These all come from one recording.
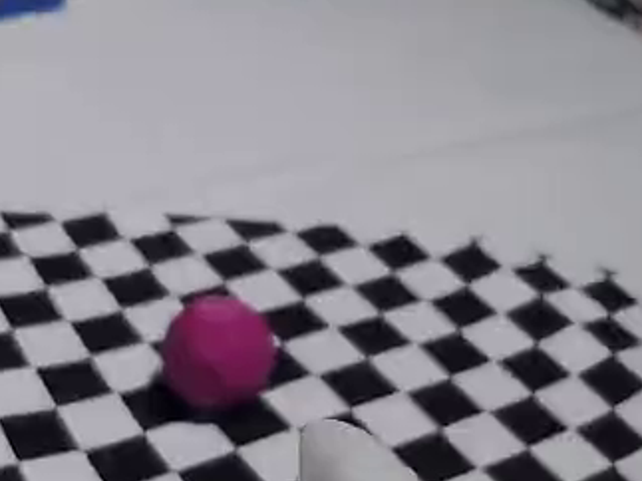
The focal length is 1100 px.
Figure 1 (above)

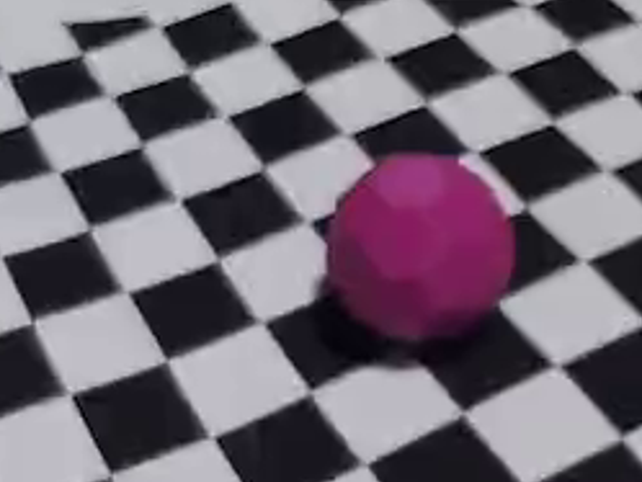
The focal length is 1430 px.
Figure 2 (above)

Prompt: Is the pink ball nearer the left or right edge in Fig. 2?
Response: right

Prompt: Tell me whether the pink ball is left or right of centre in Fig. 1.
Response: left

